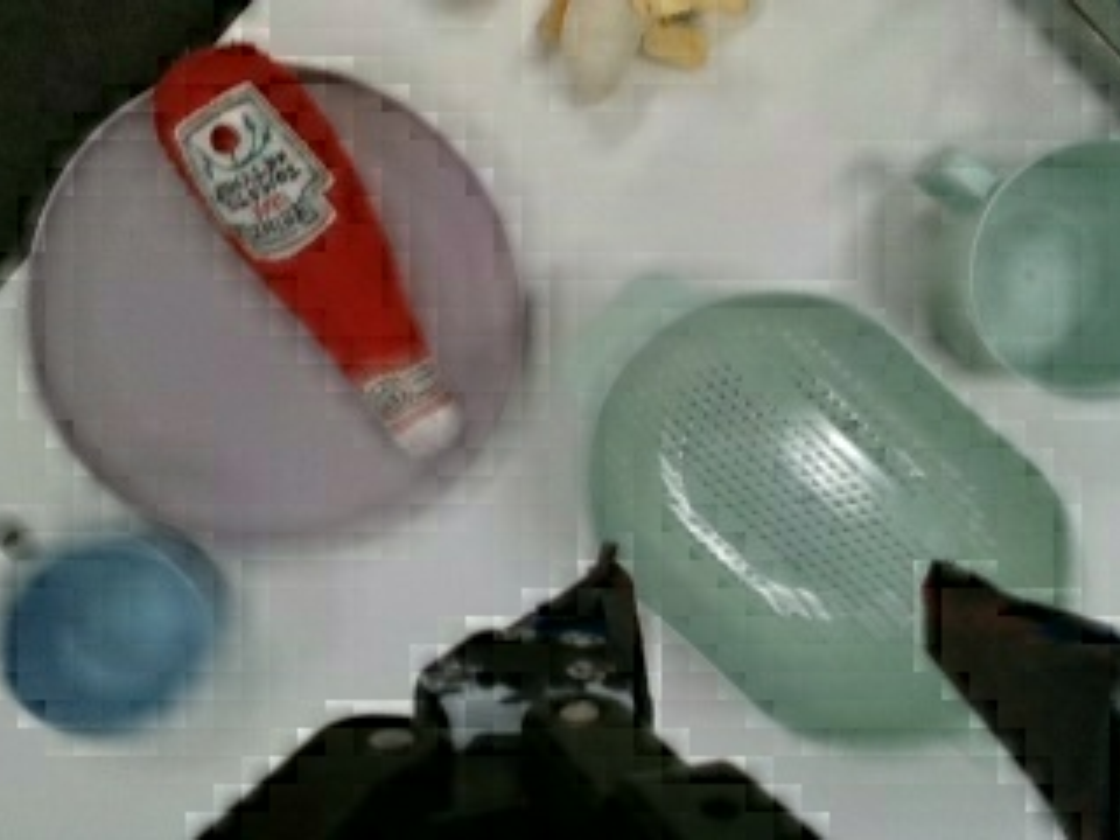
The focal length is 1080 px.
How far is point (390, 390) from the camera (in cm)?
53.6
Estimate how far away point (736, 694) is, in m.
0.575
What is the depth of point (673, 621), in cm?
55.4
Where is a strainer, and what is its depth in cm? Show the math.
Pixel: (820, 488)
Endpoints: (702, 653), (944, 386)
Apparent span = √((944 − 702)² + (653 − 386)²) = 360 px
True span ≈ 18.7 cm
Depth = focal length × true span / apparent span = 1080 × 18.7 / 360 = 56.1 cm
